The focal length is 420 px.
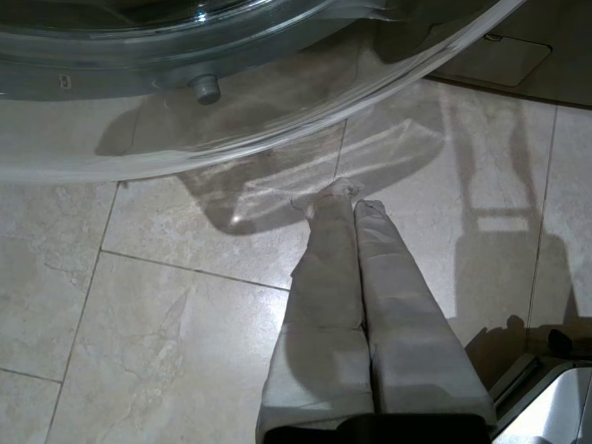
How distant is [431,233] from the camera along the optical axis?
0.654 metres

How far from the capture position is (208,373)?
628mm

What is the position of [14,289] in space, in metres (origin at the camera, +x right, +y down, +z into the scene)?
(-0.435, 0.105, 0.663)

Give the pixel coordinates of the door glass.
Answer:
(157, 109)

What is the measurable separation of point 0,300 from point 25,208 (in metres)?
0.146

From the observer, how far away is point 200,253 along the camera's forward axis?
25.93 inches

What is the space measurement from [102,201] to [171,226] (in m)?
0.117

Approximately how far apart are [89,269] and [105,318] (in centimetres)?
7.9

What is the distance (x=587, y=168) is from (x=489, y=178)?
163 millimetres

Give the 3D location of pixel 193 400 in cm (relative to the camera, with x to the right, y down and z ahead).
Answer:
(-15.0, 26.5, 62.3)

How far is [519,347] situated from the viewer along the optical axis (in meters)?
0.620

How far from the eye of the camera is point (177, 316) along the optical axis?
0.644 meters

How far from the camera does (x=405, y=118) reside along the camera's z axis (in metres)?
0.687

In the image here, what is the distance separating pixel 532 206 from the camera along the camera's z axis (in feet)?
2.147

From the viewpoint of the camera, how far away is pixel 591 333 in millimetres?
615
